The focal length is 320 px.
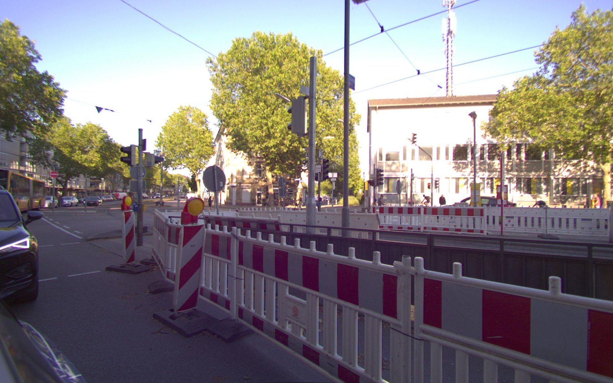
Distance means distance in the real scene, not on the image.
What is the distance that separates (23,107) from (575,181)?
59629mm

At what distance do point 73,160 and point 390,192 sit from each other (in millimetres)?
59664

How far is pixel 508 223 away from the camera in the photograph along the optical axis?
11.9 m

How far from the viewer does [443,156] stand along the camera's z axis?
121ft

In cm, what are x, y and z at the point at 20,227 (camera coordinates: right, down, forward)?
(-382, 49, 433)

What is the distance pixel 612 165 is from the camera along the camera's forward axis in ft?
89.4

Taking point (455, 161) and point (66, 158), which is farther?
point (66, 158)

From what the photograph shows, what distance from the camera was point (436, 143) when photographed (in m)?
36.9

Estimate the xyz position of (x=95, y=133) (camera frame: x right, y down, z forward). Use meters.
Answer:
(-45.66, -12.22, 70.62)

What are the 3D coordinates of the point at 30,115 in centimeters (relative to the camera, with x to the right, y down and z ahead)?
(-2998, -804, 3522)

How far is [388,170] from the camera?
125ft

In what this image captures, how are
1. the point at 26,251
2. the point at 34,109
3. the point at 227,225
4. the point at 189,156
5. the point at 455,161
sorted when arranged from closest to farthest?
the point at 26,251 < the point at 227,225 < the point at 455,161 < the point at 34,109 < the point at 189,156

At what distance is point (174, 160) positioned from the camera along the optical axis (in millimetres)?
62197

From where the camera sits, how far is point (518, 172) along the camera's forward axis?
3526 centimetres

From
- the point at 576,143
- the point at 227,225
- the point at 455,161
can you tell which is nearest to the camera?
the point at 227,225

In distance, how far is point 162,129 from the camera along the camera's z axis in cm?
6153

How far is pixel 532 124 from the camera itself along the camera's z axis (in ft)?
84.6

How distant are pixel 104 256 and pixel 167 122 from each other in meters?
64.7

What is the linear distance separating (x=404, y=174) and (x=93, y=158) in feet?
202

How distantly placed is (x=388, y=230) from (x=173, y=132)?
6099cm

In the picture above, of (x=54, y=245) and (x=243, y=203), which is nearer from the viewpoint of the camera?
(x=54, y=245)

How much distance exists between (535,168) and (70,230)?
4185 cm

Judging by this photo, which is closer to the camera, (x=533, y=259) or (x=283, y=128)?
(x=533, y=259)
